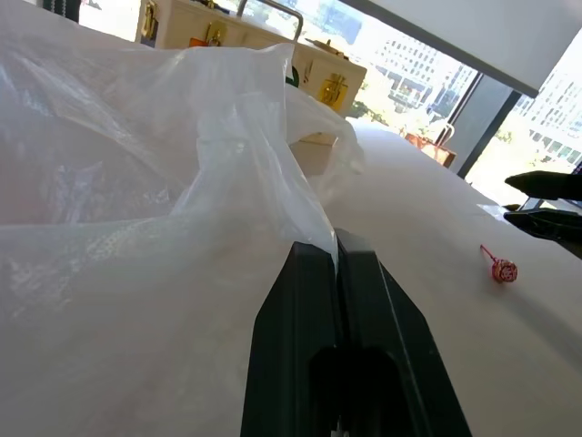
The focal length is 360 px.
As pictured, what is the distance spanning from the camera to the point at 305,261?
0.249 feet

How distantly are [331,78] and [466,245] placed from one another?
300 millimetres

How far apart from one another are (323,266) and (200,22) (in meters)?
0.402

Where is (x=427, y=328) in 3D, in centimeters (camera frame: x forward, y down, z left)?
(6.5, 2.0, -2.5)

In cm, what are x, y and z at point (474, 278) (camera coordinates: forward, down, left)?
(38.1, 6.2, -19.8)

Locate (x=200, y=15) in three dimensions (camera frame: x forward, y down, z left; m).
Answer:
(0.386, -0.224, 0.098)

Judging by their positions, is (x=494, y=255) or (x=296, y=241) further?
(x=494, y=255)

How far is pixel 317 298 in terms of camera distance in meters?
0.067

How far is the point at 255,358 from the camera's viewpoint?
62mm

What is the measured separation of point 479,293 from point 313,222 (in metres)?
0.334

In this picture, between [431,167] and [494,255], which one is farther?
[431,167]

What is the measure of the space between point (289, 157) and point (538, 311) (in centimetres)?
39.3

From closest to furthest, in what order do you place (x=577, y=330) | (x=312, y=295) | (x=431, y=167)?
(x=312, y=295), (x=577, y=330), (x=431, y=167)

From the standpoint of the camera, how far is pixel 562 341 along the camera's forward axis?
33.6 centimetres

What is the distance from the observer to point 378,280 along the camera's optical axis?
72 millimetres

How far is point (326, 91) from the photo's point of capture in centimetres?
53.6

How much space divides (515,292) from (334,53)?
40.6 centimetres

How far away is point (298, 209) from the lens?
9.5cm

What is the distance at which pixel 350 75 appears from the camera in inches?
21.31

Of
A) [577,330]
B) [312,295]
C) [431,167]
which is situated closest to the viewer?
[312,295]

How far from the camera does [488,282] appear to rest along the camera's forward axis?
384 mm
